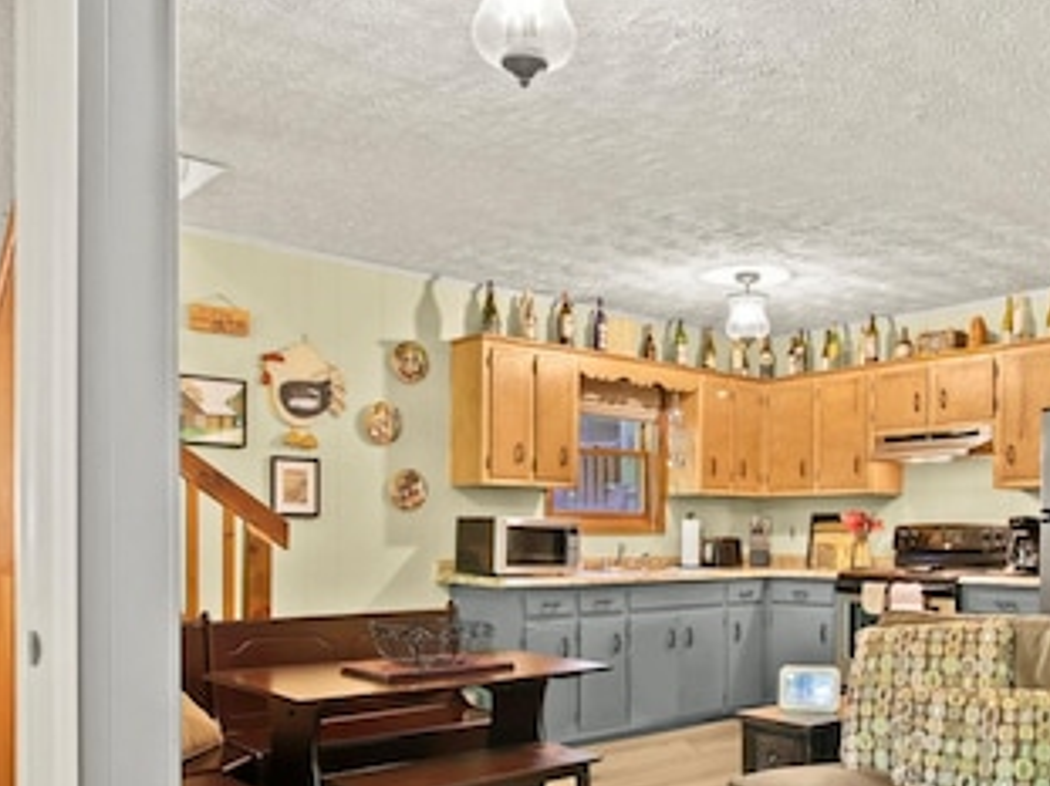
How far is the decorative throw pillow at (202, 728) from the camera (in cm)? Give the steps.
Opposite edges: (183, 691), (184, 765)
Actual size ≈ 21.5 cm
Size in pixels = √((184 − 183)² + (765 − 691)²) = 74 px
Focal length ≈ 1130 px
Depth = focal length × actual size ÷ size in pixels = 1130 × 21.5 ÷ 74 = 328.3 cm
